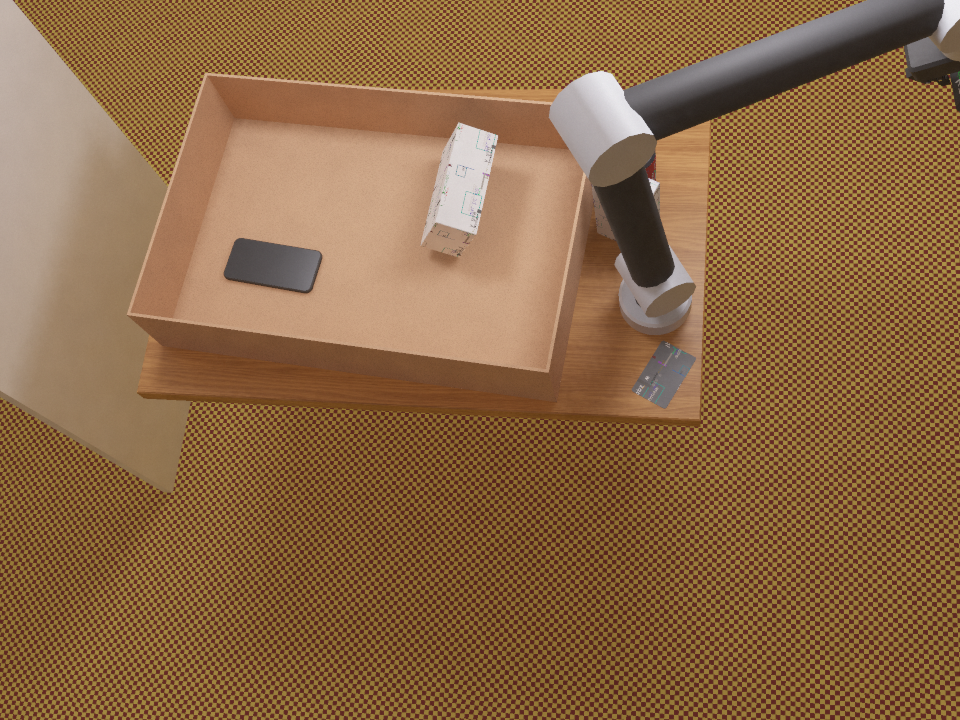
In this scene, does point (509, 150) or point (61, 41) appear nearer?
point (509, 150)

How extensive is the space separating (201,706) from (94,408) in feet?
1.991

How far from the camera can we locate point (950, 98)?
7.571ft

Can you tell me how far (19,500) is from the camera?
2310 millimetres

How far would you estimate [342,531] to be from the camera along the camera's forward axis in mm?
2180

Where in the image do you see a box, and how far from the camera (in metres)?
[459,190], 1.566 metres

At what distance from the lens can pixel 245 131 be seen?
5.836 feet

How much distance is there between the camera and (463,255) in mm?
1641

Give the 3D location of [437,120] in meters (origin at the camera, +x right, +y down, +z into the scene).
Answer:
(-0.064, -0.359, 1.674)

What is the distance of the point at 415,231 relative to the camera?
166.8cm

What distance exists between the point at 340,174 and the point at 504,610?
87.3cm

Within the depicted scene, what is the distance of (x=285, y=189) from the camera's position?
172.9 centimetres

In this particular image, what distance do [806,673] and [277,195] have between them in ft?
4.002

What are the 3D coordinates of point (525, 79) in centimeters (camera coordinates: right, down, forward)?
(10.1, -62.4, 248.3)

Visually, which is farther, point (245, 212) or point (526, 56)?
point (526, 56)

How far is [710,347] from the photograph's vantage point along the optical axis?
86.52 inches

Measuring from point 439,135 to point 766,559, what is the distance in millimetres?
975

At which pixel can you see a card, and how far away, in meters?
(663,374), 1.532 meters

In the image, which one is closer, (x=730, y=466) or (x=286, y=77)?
(x=730, y=466)
